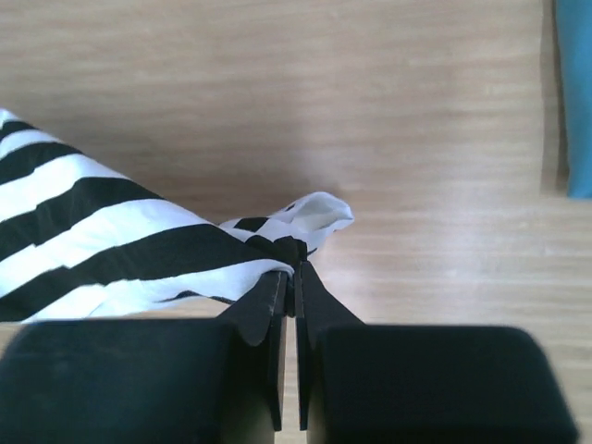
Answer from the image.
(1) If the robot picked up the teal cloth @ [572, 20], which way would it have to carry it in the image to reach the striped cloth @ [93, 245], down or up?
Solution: down
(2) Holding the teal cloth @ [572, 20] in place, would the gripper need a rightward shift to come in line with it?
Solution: yes
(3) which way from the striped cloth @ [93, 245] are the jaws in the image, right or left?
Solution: right
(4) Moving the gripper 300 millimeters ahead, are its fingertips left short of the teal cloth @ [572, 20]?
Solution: no
